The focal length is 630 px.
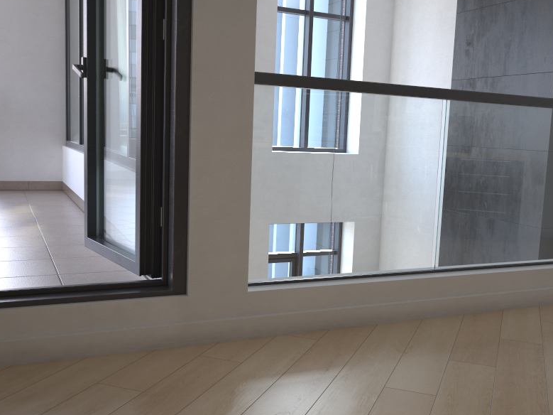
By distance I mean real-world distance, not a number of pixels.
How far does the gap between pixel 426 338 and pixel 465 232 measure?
28.1 inches

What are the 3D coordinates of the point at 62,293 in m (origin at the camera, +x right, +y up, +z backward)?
(-0.80, -0.33, -2.41)

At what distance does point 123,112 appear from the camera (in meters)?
2.85

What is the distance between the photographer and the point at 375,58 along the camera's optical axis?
341 inches

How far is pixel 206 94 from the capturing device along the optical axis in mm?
2443

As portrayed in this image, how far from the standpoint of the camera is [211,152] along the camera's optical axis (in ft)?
8.13

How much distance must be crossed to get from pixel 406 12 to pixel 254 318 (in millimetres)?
6802

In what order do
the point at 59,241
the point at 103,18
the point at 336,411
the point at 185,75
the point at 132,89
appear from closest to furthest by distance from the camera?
the point at 336,411, the point at 185,75, the point at 132,89, the point at 103,18, the point at 59,241

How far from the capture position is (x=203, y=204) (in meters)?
2.49

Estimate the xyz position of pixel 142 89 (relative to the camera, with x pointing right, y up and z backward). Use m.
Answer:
(-0.53, 0.47, -2.54)

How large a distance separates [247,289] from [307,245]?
0.36m

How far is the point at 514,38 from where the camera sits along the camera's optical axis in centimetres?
619

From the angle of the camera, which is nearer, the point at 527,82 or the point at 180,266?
the point at 180,266

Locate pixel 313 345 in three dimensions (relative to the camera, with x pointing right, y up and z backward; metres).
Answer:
(0.15, -0.56, -2.57)

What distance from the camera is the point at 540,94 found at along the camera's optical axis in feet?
19.3

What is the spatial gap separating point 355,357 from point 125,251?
3.77 ft

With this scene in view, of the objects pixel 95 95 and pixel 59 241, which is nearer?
pixel 95 95

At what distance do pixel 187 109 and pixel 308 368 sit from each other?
1.08 m

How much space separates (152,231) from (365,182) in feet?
3.22

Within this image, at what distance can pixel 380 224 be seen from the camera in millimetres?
2943

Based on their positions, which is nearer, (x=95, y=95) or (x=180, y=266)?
(x=180, y=266)

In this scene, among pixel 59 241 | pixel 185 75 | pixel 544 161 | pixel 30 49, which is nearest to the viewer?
pixel 185 75

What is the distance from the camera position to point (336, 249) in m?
2.87
